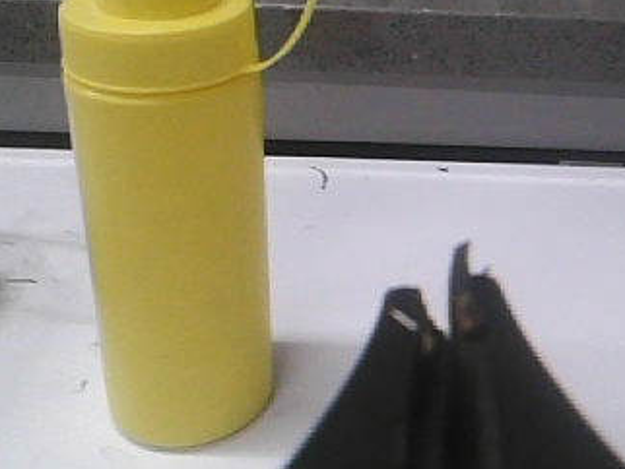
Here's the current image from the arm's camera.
**Question:** How far left/right must the TCP travel to sit in line with the yellow bottle at pixel (164, 68) in mm? Leave out the unit. Count left as positive.
**Answer:** 84

**Question:** how far forward must the claw go to be level with the yellow bottle at pixel (164, 68)
In mm, please. Leave out the unit.
**Answer:** 177

